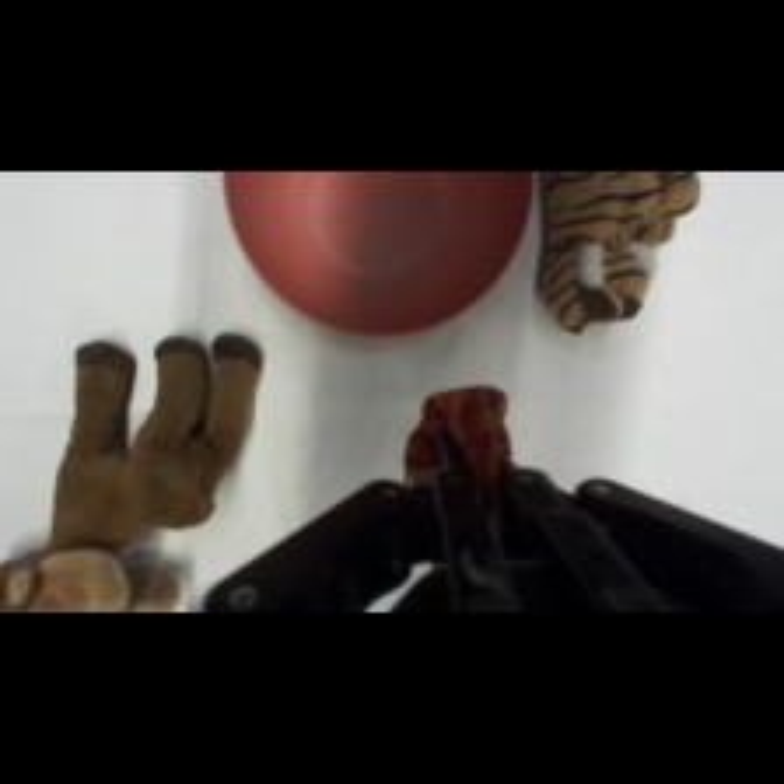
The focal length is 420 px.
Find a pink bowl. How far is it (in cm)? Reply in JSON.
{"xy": [369, 253], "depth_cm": 29.6}
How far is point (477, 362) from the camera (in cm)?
31.8
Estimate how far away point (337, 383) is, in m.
0.314
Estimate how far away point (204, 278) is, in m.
0.298
